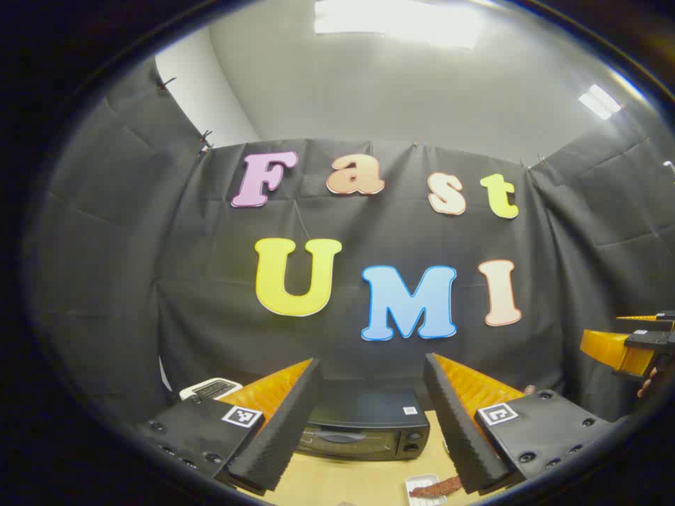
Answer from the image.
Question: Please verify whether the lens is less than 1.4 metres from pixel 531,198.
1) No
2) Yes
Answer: 2

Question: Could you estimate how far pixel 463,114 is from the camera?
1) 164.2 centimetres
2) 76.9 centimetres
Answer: 1

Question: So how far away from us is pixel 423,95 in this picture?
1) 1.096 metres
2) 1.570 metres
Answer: 2

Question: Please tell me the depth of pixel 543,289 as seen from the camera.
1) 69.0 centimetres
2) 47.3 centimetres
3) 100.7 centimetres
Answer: 1

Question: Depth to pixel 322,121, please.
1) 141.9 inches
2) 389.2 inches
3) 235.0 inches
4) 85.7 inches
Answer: 4

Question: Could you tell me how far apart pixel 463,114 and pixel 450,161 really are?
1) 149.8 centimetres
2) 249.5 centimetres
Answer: 1

